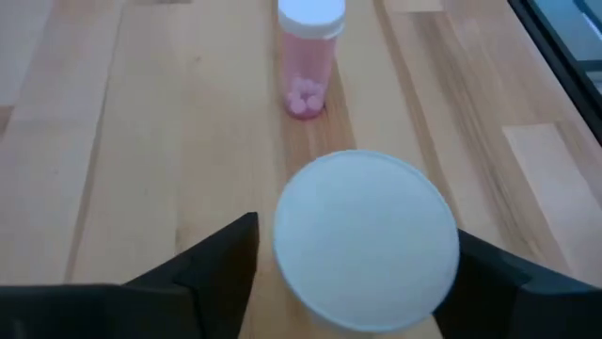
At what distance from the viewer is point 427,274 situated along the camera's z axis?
0.224 feet

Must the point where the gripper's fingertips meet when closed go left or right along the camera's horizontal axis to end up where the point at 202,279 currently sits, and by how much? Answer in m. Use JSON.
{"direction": "left", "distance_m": 0.031}

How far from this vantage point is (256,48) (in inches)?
7.48

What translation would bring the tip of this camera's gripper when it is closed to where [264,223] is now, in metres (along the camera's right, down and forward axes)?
(-0.028, 0.005, 0.031)

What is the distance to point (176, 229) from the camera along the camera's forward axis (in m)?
0.14

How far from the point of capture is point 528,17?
0.722ft

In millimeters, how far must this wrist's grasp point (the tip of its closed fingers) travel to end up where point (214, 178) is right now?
69

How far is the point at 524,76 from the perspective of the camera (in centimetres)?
19.5

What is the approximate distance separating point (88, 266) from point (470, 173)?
0.19 m

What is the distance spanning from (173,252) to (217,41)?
5.14 inches

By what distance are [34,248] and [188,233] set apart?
0.212 ft

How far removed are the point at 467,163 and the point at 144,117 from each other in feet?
0.57

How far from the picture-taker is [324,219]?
2.85 inches

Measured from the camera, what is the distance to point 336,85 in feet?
0.59

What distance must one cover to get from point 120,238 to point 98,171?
38 millimetres

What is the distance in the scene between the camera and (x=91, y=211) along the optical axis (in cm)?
13.8

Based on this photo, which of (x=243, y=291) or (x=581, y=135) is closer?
(x=243, y=291)

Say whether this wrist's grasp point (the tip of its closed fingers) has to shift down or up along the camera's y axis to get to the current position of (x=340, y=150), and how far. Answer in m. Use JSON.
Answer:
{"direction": "up", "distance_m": 0.031}

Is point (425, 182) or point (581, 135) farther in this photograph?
point (581, 135)

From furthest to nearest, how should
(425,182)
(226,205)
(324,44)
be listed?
(226,205) → (324,44) → (425,182)

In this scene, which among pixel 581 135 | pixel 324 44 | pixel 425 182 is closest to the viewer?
pixel 425 182

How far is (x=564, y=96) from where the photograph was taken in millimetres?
189

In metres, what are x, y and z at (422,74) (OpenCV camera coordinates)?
(0.074, -0.061, 0.189)

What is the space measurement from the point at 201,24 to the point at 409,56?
13.6 centimetres

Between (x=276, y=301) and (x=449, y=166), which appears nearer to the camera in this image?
(x=276, y=301)

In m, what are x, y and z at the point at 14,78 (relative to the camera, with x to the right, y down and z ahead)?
(-0.161, -0.052, 0.168)

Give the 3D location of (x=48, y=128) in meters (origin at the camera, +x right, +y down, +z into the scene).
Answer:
(-0.132, -0.023, 0.156)
